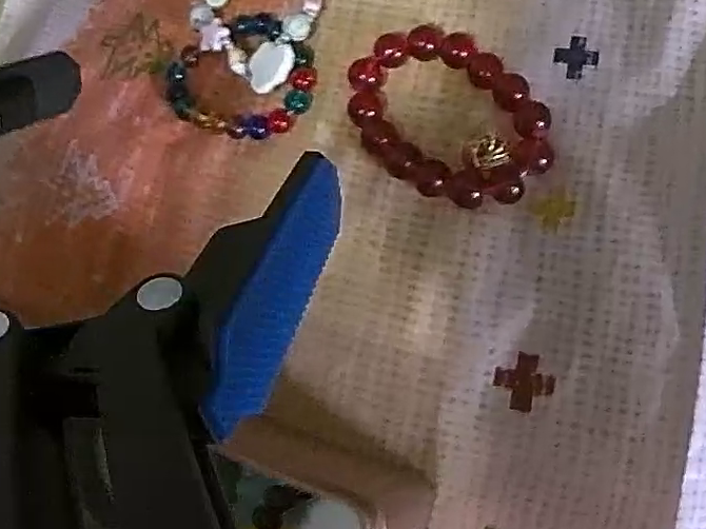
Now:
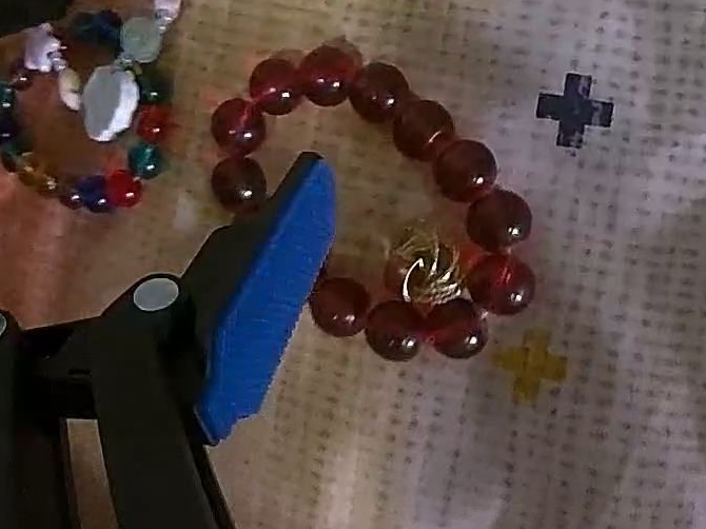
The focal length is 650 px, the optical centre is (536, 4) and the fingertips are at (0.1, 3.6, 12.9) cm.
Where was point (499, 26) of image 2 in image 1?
[530, 11]
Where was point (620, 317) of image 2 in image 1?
[608, 175]
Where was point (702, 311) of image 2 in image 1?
[660, 172]
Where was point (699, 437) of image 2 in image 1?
[661, 249]
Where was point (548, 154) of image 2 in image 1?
[561, 83]
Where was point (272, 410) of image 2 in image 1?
[376, 256]
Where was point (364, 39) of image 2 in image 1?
[445, 23]
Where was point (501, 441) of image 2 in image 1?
[533, 261]
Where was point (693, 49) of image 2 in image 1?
[648, 19]
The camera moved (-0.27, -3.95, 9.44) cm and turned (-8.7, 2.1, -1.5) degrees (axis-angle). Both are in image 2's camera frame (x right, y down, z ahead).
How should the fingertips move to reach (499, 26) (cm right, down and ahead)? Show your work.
In image 1: (530, 11)
Lens distortion: small
Corrected for the turn = (530, 11) rotated by (8.7, -2.1, 1.5) degrees = (507, -89)
Parallax in y = -89 − 26 = -115 px
Pixels from centre = -89 − 4 = -93 px
Depth = (focal length × move down − pixels from centre × move ahead) ÷ parallax = (650 × (-3.95) − (-93) × 9.44) ÷ (-115) = (-2567.5 − (-877.92)) ÷ (-115) = -1689.58 ÷ (-115) = 14.7 cm
Right of the camera = (x − centre x) × depth ÷ focal length = (499 − 536) × 14.7 ÷ 650 = -0.8 cm
Down from the camera = (y − centre y) × depth ÷ focal length = (26 − 4) × 14.7 ÷ 650 = 0.5 cm
From the fingertips = (right, down, depth) − fingertips = (-0.8, 0.5, 14.7) − (0.1, 3.6, 12.9) = (-0.9, -3.1, 1.8) cm
Is that point where the fingertips would close? no
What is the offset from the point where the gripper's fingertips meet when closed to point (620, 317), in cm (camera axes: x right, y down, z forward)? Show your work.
In image 1: (608, 175)
Lens distortion: too large to triangulate
Estimated depth ≈ 12.2 cm
Right of the camera ≈ 1.7 cm
Down from the camera ≈ 6.5 cm
From the fingertips = (right, down, depth) − fingertips = (1.7, 6.5, 12.2) − (0.1, 3.6, 12.9) = (1.6, 2.9, -0.7) cm
Is that point where the fingertips would close? no
